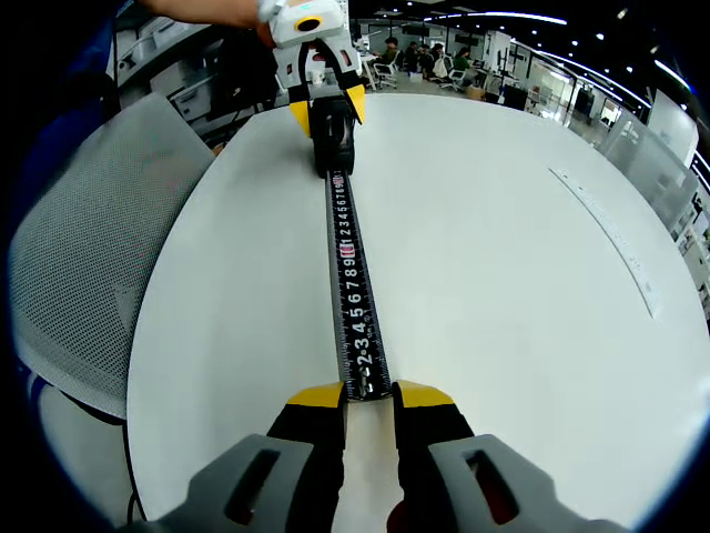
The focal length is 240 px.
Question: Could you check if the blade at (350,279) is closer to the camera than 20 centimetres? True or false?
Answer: True

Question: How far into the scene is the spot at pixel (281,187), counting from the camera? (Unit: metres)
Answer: 0.249 metres

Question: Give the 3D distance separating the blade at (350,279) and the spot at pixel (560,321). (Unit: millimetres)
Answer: 177 millimetres

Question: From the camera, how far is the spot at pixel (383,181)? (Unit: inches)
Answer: 9.6 inches

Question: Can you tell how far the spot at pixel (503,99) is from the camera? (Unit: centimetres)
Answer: 299.3 centimetres

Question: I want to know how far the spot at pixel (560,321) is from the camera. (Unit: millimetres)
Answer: 142 millimetres

